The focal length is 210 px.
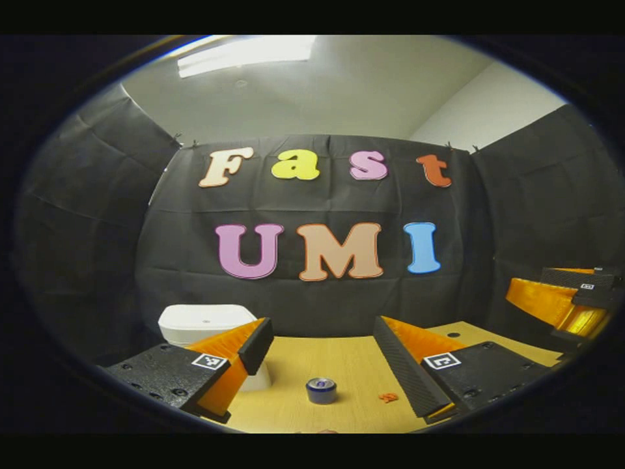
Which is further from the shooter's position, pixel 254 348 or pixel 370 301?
pixel 370 301

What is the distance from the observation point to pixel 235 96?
53.97 inches

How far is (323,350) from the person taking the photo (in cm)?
64.5

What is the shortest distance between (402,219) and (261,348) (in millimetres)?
829

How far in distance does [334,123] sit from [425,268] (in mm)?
1866

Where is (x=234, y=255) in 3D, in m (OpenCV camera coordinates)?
(-0.337, 0.099, 0.840)

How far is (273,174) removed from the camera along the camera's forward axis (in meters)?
0.91

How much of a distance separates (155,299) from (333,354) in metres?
0.88

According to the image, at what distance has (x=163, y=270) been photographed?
79.3 cm

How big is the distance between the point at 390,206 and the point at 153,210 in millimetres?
1172

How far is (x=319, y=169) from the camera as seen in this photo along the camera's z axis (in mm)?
905

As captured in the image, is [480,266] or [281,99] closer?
[480,266]

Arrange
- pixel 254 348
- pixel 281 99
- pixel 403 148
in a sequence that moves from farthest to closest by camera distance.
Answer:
pixel 281 99
pixel 403 148
pixel 254 348

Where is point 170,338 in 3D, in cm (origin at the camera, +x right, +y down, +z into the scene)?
(-26.8, 21.5, 26.7)

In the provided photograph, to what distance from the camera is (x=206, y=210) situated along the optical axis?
2.878ft

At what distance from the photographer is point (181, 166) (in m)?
0.92

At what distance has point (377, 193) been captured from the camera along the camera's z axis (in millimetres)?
842
